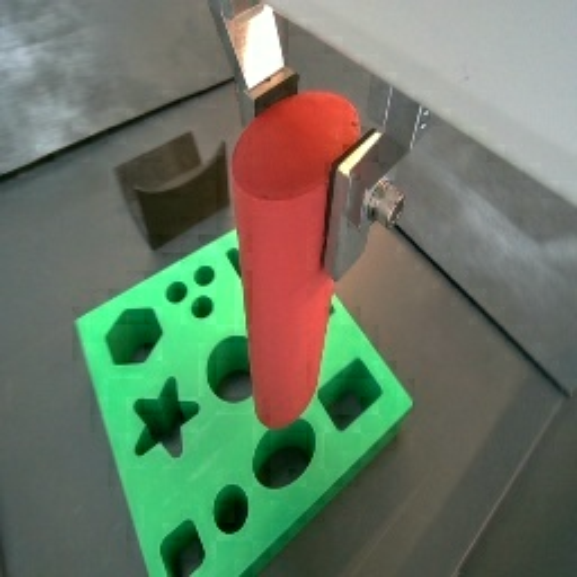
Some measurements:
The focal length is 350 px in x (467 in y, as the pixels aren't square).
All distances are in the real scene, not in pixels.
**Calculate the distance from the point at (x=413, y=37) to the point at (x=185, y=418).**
30.3 cm

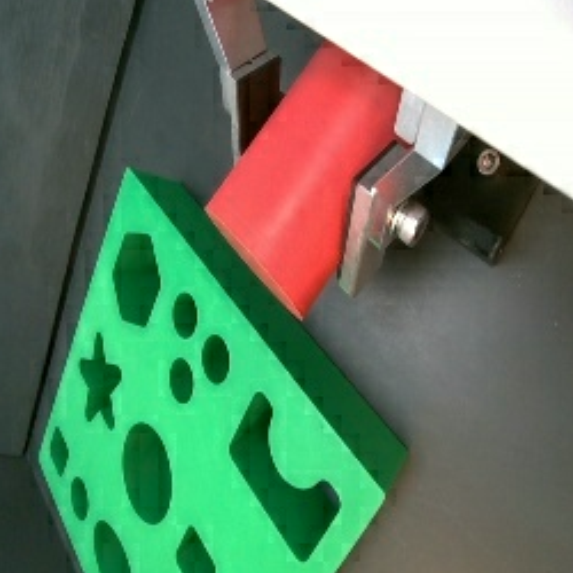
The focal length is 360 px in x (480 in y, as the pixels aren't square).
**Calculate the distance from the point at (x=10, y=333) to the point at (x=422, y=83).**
45.7 cm

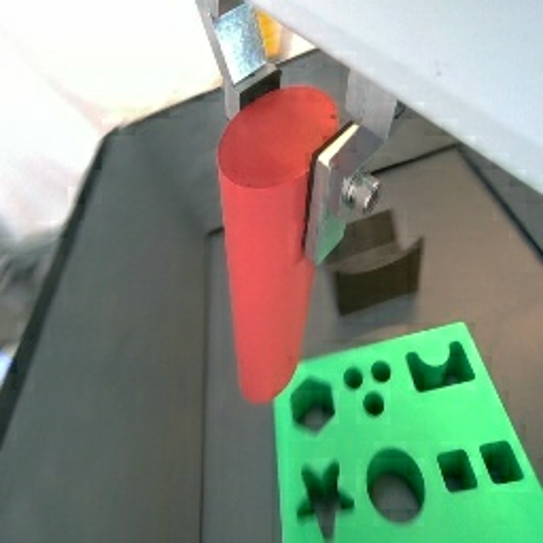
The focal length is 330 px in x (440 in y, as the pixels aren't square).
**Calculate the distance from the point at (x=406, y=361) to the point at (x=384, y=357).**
2.3 cm

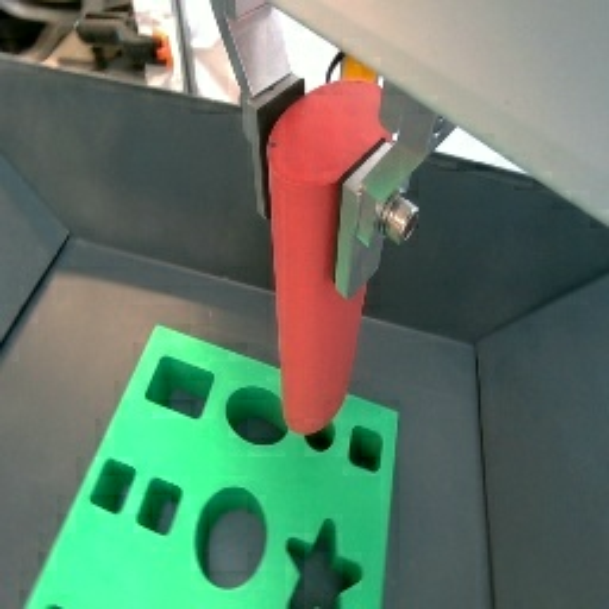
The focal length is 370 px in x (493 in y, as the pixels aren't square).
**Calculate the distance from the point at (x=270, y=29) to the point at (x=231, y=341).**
29.8 cm

